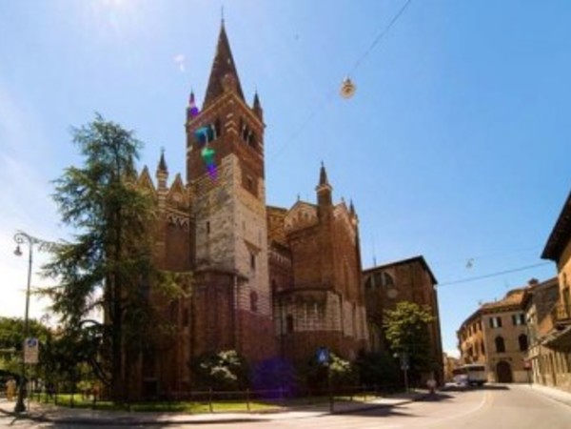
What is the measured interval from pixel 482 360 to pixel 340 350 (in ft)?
164

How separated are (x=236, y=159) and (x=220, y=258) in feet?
25.3

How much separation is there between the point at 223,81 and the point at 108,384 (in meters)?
25.6

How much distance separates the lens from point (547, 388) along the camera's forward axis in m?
42.3

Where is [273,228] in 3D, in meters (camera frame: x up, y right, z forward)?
(-1.29, -1.11, 47.56)

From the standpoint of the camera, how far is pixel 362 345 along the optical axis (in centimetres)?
4534

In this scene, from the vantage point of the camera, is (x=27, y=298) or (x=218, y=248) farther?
(x=218, y=248)

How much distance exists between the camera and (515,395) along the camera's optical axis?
3388 centimetres

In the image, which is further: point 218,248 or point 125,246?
point 218,248

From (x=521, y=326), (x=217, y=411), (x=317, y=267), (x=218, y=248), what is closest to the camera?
(x=217, y=411)

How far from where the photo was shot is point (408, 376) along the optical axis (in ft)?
155

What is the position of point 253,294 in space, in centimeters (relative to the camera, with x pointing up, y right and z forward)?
(-568, -228, 3641)

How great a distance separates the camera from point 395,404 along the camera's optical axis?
26.3m

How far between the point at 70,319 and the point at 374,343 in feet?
118

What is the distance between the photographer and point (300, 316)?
38.9 m

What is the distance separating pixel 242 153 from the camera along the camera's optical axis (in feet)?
131

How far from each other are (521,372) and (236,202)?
53757 millimetres

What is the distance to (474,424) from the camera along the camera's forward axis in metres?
15.2

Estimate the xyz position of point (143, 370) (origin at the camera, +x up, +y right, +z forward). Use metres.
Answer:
(-9.49, -8.68, 31.08)

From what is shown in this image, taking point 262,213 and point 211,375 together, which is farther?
point 262,213

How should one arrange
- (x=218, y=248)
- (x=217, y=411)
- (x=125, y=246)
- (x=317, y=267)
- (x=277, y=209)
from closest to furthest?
(x=217, y=411), (x=125, y=246), (x=218, y=248), (x=317, y=267), (x=277, y=209)

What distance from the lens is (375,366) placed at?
40406 mm

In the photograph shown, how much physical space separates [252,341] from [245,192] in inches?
443
